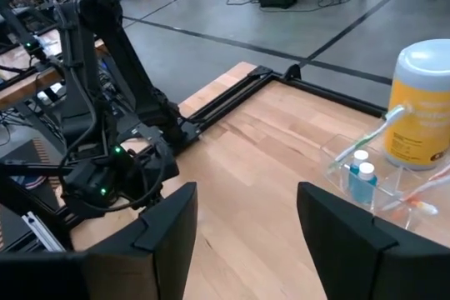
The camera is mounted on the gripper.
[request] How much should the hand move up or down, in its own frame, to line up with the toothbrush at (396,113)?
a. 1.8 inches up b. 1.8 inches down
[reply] b.
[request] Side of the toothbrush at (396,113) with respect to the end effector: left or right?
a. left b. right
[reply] b.
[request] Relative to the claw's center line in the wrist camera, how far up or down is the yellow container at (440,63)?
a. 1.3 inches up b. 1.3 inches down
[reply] a.
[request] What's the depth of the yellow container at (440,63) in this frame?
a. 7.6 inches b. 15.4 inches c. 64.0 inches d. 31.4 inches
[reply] b.
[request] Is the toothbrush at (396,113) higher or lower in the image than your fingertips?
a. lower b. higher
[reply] b.
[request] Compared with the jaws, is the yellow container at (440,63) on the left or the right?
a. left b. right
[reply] b.
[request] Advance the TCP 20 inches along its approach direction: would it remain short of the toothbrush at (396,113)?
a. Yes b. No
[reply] b.
